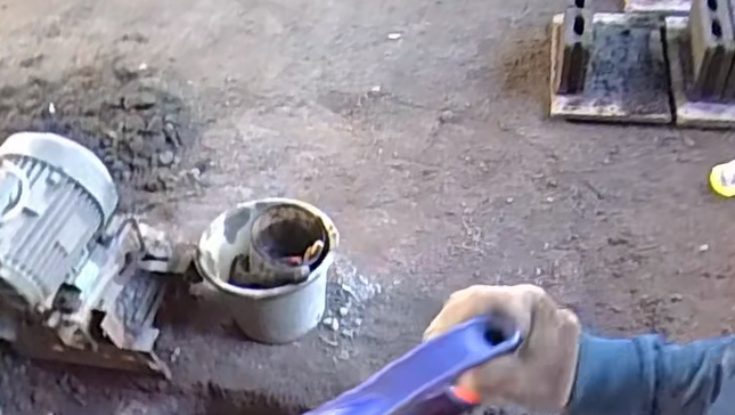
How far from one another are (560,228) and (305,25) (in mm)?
978

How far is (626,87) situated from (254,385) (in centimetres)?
113.7

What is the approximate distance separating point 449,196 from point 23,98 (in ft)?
3.96

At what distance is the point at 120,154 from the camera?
1733 mm

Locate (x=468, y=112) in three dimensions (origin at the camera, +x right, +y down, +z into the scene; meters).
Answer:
(0.257, -0.241, 1.723)

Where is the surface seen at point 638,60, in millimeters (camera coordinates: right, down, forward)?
(696, -376, 1734)

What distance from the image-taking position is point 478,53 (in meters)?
1.83

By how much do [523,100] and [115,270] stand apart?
3.446 feet

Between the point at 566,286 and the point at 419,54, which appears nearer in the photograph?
the point at 566,286

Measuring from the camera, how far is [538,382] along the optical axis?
479 millimetres

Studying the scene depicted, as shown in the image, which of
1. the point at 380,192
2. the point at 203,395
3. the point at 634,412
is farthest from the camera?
the point at 380,192

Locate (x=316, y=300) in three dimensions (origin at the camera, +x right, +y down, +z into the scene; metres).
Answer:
(-0.102, 0.185, 1.357)

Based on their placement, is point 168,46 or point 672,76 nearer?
point 672,76

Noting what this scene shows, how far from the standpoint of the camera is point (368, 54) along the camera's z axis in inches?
74.10

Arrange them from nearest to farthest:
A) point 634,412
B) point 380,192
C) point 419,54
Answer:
point 634,412, point 380,192, point 419,54

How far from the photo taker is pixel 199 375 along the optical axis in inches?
51.32

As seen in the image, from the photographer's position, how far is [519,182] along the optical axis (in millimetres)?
1562

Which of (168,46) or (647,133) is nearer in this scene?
(647,133)

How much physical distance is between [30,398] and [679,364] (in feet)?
4.17

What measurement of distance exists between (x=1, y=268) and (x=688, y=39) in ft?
5.17

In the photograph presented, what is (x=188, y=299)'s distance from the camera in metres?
1.41

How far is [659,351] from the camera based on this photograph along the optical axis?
0.51 m

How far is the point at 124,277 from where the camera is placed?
1359 millimetres
